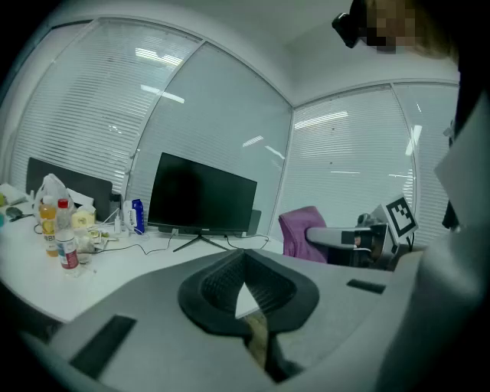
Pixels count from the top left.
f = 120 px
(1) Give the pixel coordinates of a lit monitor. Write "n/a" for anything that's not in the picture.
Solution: n/a
(2) Point to a monitor. Write "n/a" for anything that's not in the picture.
Solution: <203, 193>
(3) Locate the cloth with one point. Write "n/a" for anything that's not in the picture.
Solution: <300, 230>
